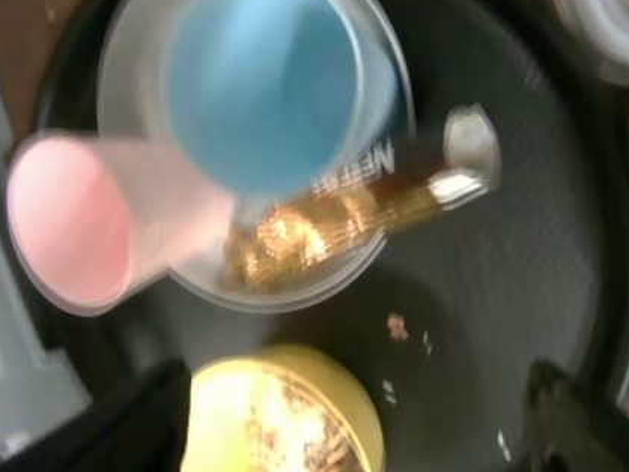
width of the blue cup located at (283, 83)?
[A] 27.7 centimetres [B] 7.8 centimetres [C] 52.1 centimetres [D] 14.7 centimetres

[B] 7.8 centimetres

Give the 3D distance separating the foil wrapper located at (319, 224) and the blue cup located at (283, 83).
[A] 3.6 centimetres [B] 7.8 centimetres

[B] 7.8 centimetres

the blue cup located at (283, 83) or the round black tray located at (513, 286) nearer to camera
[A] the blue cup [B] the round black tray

[A] the blue cup

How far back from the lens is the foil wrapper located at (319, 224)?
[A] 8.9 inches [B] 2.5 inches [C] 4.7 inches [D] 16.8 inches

[A] 8.9 inches

